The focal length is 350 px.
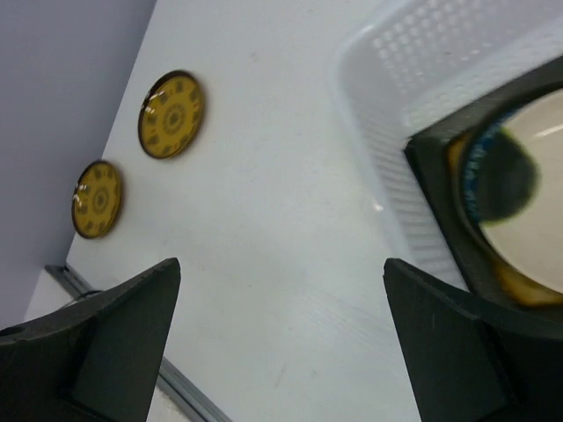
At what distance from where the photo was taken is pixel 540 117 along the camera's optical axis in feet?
0.878

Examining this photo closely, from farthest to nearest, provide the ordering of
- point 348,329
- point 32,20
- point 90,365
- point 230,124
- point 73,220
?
point 73,220 → point 32,20 → point 230,124 → point 348,329 → point 90,365

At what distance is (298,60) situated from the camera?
1.496ft

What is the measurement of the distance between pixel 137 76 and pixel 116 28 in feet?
0.330

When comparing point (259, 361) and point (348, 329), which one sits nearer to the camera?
point (348, 329)

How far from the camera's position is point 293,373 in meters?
0.396

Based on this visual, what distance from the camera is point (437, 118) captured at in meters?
0.347

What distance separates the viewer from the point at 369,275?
1.204 feet

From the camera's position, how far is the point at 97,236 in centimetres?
61.9

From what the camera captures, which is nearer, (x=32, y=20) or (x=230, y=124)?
(x=230, y=124)

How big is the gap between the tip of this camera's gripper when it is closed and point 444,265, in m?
0.191

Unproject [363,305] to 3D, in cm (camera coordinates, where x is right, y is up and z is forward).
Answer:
(8.2, -9.7, 36.5)

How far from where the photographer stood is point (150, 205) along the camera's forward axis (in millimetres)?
571

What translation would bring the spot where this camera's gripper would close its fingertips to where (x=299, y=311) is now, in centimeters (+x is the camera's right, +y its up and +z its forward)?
(1.8, -9.1, 25.4)

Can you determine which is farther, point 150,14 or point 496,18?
point 150,14

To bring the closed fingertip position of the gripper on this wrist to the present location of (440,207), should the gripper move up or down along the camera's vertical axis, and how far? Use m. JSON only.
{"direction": "up", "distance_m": 0.029}

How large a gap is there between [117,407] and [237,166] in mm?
411

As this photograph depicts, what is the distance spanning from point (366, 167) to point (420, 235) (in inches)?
2.76

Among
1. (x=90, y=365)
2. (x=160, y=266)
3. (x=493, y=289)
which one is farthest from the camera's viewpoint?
(x=493, y=289)

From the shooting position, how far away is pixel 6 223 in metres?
0.631

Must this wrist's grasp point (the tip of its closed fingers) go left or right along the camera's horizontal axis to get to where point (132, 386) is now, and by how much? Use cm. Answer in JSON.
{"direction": "left", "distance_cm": 4.4}

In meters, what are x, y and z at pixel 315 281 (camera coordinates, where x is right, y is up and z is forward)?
(0.034, -0.079, 0.398)

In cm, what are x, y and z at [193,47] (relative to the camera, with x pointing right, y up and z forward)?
(-15.3, 27.7, 57.2)

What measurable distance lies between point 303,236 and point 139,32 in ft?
1.822

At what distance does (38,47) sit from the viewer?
0.571 m

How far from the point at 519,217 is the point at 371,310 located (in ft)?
0.538

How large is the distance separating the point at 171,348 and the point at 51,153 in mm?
435
